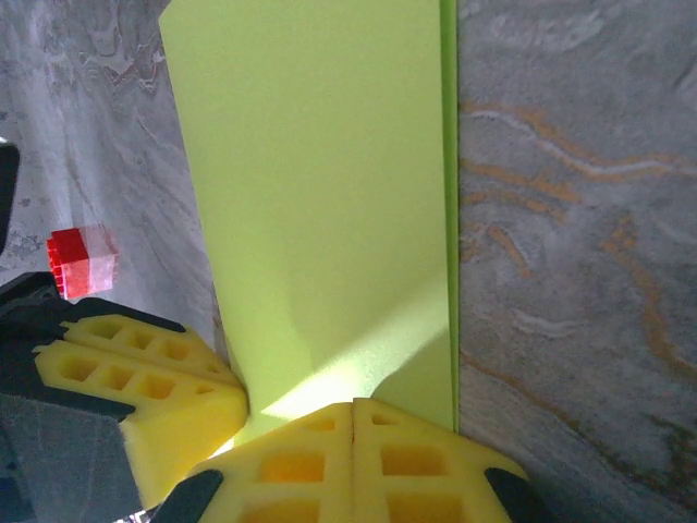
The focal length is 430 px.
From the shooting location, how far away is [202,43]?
0.368 ft

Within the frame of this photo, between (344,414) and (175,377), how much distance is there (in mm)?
77

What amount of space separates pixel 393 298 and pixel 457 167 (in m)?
0.027

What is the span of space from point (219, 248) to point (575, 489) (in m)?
0.111

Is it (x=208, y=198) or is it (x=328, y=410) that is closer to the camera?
(x=328, y=410)

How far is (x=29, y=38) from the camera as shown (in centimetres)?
31.9

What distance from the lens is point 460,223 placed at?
0.211 feet

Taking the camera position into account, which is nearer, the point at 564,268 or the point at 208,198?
the point at 564,268

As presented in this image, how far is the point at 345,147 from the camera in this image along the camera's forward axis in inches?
3.10

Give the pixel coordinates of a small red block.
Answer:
(78, 262)

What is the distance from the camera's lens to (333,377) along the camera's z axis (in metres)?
0.100

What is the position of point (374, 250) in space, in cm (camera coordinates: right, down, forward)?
(0.4, -0.2, 7.9)

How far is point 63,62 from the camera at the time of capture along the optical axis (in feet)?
0.823

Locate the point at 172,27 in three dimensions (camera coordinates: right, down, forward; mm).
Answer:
(-52, -69, 123)

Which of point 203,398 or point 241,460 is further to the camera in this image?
point 203,398

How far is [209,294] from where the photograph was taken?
0.152 meters

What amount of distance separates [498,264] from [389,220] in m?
0.021

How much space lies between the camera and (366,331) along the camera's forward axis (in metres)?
0.086
